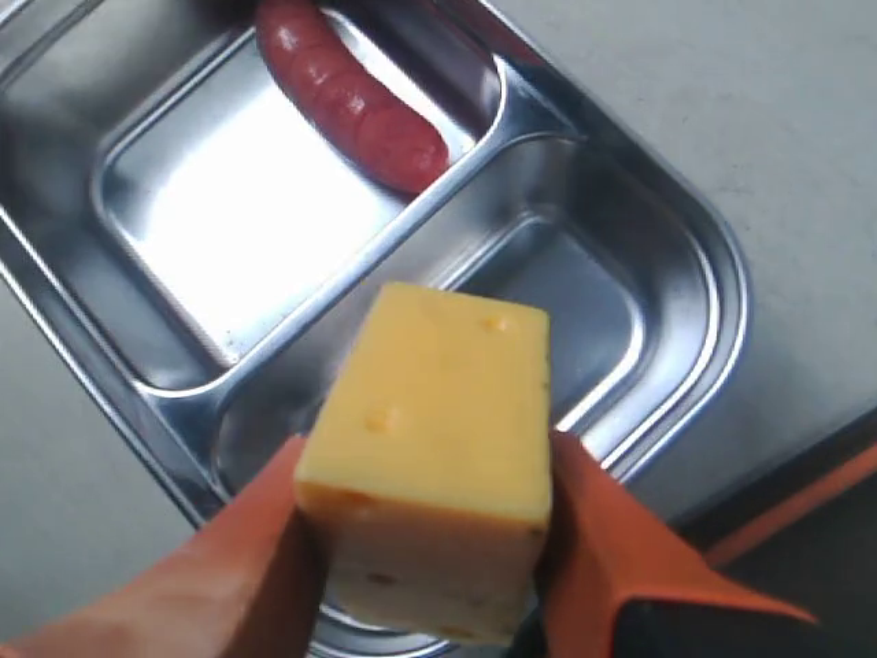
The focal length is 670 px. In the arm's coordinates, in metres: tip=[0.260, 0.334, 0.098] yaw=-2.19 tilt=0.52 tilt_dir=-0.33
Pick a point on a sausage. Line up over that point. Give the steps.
Sausage: at (350, 96)
Spot straight below the gripper: (433, 480)
Gap right in the picture: about -0.041 m
Gap up in the picture: about 0.112 m
Picture right, in the arm's axes = (cos(yaw), sin(yaw)) = (cos(-2.19), sin(-2.19)) = (-0.580, -0.814)
Picture up, in the arm's axes = (-sin(yaw), cos(yaw)) = (0.814, -0.580)
Move = gap right * picture right + gap up * picture up = -0.041 * (-0.580, -0.814) + 0.112 * (0.814, -0.580) = (0.115, -0.032) m
New position = tip + move = (0.260, 0.334) + (0.115, -0.032) = (0.375, 0.302) m
Length of the move = sqrt(0.115^2 + (-0.032)^2) = 0.119 m
Lined up already (within 0.02 m)? 0.119 >= 0.02, so no
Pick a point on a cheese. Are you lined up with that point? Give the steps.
Cheese: at (439, 398)
Spot straight below the gripper: (433, 480)
Gap right in the picture: about 0.003 m
Gap up in the picture: about 0.015 m
Picture right, in the arm's axes = (cos(yaw), sin(yaw)) = (cos(-2.19), sin(-2.19)) = (-0.580, -0.814)
Picture up, in the arm's axes = (-sin(yaw), cos(yaw)) = (0.814, -0.580)
Move = gap right * picture right + gap up * picture up = 0.003 * (-0.580, -0.814) + 0.015 * (0.814, -0.580) = (0.010, -0.011) m
New position = tip + move = (0.260, 0.334) + (0.010, -0.011) = (0.270, 0.323) m
Length of the move = sqrt(0.010^2 + (-0.011)^2) = 0.015 m
Lined up (within 0.02 m)? 0.015 < 0.02, so yes
